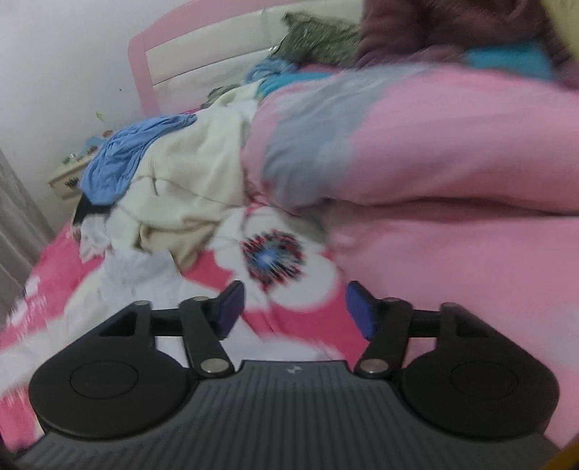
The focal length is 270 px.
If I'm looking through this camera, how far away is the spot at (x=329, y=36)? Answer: 84.1 cm.
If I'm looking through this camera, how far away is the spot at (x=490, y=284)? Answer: 15.3 cm.
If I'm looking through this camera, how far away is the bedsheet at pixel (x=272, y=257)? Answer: 41.5 cm.
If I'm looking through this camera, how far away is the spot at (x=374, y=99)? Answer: 23.4 cm.
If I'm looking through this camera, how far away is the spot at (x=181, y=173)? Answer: 47.2 cm.
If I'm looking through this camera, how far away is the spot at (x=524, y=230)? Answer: 15.1 cm.
